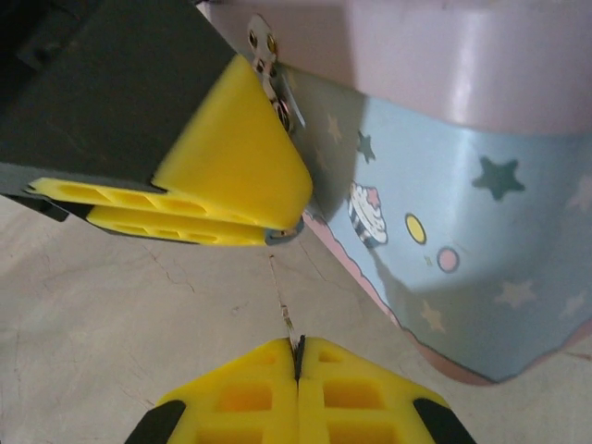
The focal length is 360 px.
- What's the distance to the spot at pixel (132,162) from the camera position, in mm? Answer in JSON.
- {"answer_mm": 73}
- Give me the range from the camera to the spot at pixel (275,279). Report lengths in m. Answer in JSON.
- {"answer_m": 0.211}
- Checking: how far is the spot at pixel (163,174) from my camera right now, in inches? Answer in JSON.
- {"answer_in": 2.9}
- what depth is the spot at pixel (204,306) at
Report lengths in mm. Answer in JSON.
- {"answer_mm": 223}
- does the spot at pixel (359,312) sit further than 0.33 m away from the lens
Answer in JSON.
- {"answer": false}
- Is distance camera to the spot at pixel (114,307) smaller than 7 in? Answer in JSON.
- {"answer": false}
